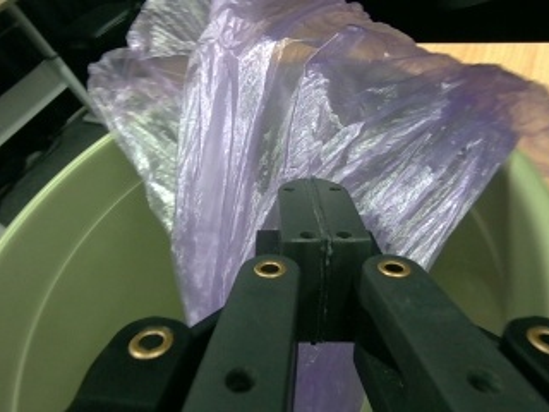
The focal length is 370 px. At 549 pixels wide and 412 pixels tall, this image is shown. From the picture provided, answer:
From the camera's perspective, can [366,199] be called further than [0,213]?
No

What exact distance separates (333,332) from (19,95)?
2.09m

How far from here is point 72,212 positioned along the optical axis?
19.3 centimetres

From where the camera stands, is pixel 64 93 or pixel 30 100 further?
pixel 64 93

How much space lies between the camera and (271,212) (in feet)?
0.36

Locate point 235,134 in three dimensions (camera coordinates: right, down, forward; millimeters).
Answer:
(-13, -24, 128)

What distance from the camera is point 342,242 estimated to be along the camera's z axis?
0.08 meters

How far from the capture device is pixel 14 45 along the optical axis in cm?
168.5

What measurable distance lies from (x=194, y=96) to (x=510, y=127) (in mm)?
109

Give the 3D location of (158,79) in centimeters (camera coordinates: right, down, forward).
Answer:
(-5.0, -5.5, 16.1)

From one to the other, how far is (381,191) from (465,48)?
0.45 metres

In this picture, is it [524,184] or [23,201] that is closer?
[524,184]

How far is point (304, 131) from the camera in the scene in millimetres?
127

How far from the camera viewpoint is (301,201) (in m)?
0.10

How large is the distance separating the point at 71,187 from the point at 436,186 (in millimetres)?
173

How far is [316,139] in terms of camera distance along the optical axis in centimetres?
12.5

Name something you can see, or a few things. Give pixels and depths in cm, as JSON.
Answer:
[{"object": "bag", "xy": [328, 112], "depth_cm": 13.0}]

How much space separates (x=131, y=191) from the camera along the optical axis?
0.694 ft
